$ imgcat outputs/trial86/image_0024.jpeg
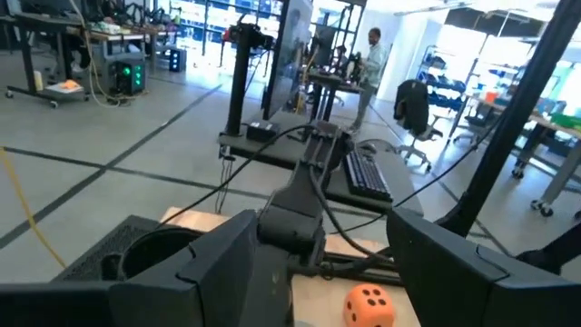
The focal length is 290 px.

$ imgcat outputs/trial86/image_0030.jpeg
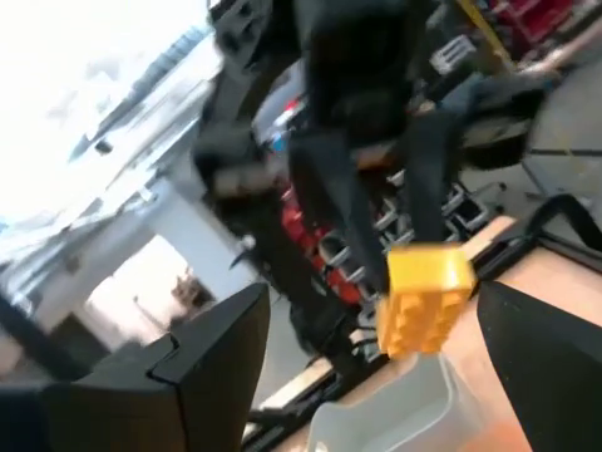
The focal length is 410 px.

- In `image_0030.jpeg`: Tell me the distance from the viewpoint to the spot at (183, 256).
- 4.88 m
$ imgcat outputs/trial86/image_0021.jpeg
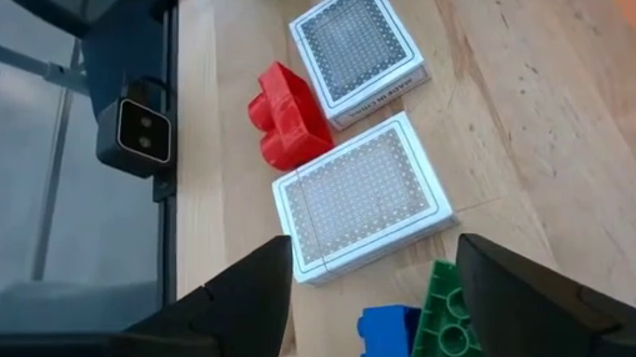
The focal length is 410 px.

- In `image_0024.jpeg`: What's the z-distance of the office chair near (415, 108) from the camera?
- 3.60 m
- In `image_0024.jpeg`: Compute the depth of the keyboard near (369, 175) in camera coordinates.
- 1.13 m
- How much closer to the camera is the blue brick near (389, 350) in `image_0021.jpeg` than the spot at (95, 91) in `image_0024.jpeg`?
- 3.91 m
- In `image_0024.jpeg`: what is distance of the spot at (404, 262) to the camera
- 0.09 m
